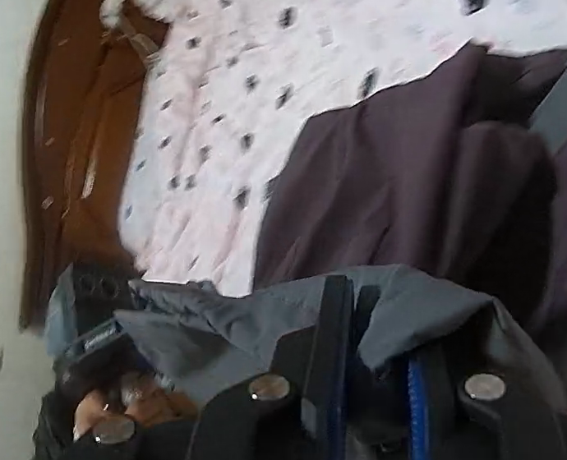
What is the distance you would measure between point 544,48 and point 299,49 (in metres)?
0.410

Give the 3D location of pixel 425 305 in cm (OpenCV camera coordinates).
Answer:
(3.0, 1.7, 10.8)

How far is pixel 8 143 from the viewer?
1.606m

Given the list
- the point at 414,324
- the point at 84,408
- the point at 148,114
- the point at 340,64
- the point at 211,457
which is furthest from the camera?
the point at 148,114

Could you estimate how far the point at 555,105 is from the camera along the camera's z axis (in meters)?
0.202

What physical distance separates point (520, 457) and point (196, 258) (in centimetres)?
86.1

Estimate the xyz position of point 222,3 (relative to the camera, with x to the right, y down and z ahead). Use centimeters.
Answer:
(-15.8, -51.8, 110.7)

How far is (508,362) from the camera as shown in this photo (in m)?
0.099

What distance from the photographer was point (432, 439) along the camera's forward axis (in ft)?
0.260

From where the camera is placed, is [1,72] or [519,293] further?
[1,72]

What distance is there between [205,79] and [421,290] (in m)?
1.170

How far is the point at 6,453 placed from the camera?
1.666m

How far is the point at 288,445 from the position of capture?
82 millimetres

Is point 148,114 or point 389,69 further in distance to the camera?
point 148,114

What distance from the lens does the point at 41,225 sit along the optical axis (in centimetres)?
165.7

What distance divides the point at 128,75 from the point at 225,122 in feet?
3.022

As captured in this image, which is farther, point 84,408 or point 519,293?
point 84,408

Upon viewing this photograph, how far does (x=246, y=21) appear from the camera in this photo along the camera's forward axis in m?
0.973

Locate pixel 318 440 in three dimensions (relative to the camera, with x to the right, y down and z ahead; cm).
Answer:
(0.5, 3.6, 8.1)

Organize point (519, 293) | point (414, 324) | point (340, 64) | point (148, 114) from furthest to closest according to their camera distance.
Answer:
1. point (148, 114)
2. point (340, 64)
3. point (519, 293)
4. point (414, 324)

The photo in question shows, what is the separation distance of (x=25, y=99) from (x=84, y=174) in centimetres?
34.2

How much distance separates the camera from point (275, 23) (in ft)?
2.441

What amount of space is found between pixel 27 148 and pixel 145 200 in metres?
0.633
